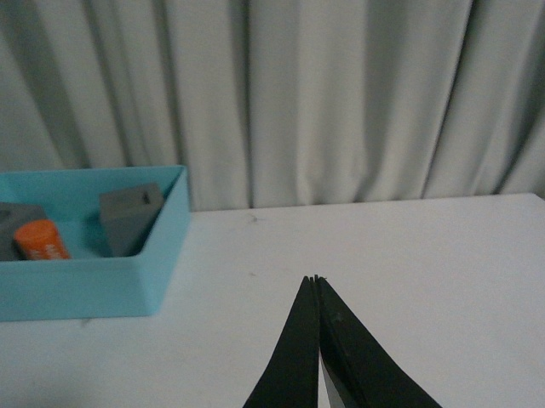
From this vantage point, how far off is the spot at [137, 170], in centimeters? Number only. 55.2
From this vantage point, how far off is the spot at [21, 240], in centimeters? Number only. 42.6
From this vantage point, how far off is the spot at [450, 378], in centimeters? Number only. 35.0
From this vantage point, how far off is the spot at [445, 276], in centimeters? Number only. 47.6
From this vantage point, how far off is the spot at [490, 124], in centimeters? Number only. 55.4
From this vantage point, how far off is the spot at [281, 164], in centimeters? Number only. 58.5
